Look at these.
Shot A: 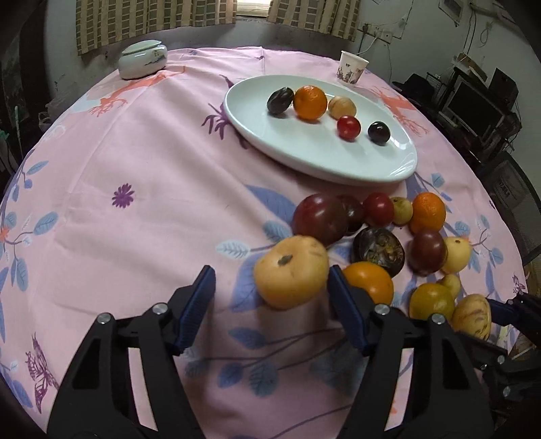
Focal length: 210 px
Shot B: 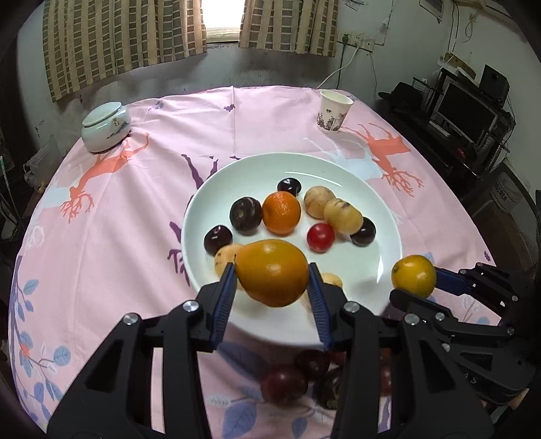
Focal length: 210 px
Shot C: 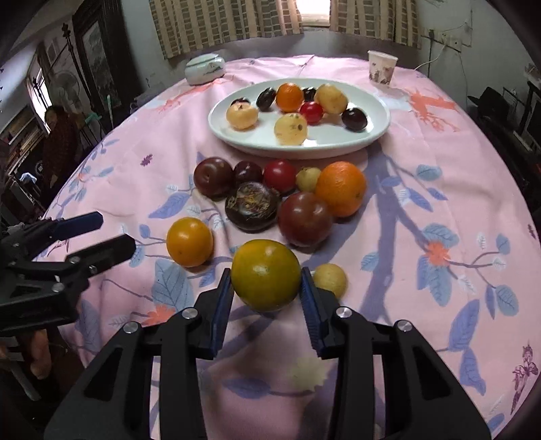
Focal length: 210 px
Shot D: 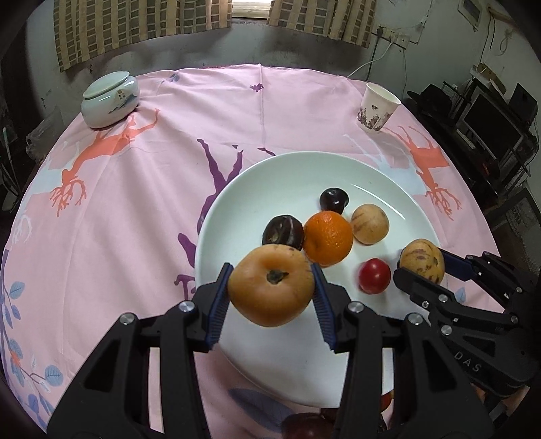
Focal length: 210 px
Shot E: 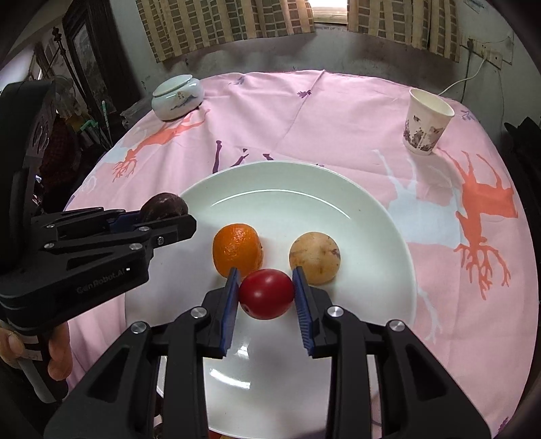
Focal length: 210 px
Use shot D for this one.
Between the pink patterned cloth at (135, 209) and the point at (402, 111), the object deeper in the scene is the point at (402, 111).
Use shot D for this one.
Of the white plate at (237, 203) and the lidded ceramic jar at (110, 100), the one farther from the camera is the lidded ceramic jar.
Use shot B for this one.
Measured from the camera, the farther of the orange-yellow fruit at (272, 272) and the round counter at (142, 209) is the round counter.
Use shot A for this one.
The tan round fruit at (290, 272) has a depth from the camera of 10.3 cm.
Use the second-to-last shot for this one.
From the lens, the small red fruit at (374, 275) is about 16.0 cm away.
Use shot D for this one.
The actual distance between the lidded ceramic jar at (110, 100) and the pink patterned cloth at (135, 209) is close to 25.0 cm.
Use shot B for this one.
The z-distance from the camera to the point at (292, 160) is 30.2 cm.
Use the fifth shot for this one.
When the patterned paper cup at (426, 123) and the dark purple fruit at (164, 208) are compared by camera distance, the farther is the patterned paper cup.
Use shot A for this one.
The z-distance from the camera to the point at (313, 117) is 24.4 cm.
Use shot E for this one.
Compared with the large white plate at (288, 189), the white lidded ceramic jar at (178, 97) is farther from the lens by 16.4 cm.
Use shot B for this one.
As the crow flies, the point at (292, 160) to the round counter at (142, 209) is 23.0 cm.
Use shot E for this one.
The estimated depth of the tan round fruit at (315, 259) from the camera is 14.9 cm.
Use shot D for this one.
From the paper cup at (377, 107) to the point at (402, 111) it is 22.2 cm.
